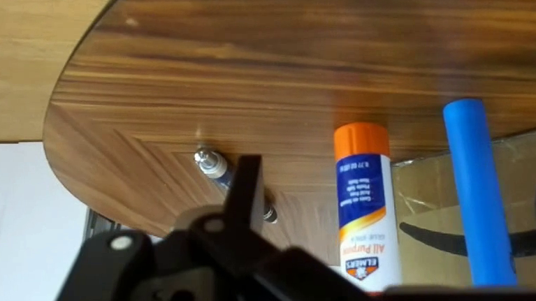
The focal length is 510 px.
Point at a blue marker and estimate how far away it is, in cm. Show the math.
Position in the image: (488, 243)
Edge pixels: (458, 197), (499, 190)
Span in pixels = sqrt((499 - 458)^2 + (197 - 190)^2) = 42 px
True span ≈ 1.7 cm
Distance = focal length * true span / span in pixels = 510 * 1.7 / 42 = 20.6 cm
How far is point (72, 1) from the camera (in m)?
1.554
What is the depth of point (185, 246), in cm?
11.2
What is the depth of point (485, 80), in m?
0.218
